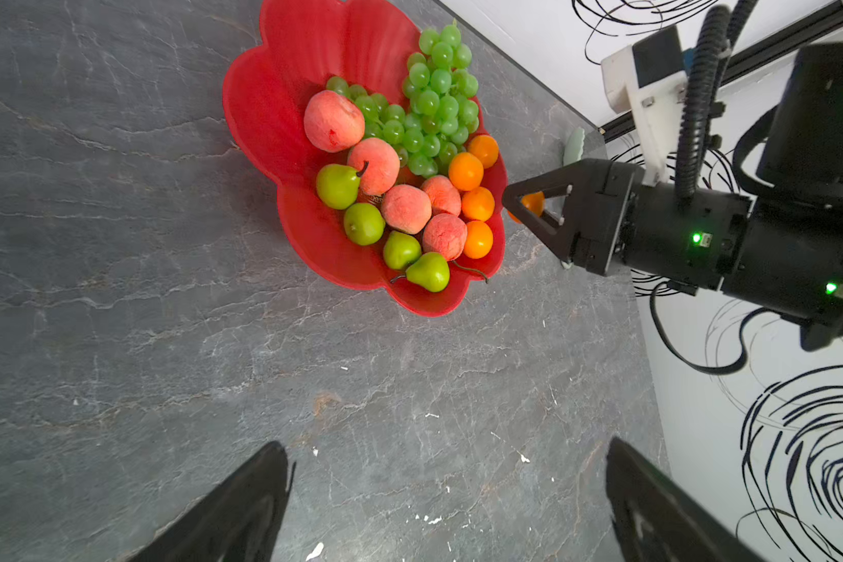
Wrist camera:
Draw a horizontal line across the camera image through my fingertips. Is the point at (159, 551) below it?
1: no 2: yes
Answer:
2
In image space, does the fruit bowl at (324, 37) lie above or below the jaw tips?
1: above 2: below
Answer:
1
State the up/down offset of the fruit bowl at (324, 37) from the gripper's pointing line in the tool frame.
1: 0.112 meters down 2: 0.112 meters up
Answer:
2
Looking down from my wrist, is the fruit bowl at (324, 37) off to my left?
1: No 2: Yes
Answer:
2
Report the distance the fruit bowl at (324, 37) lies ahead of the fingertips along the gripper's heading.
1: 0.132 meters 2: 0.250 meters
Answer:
2
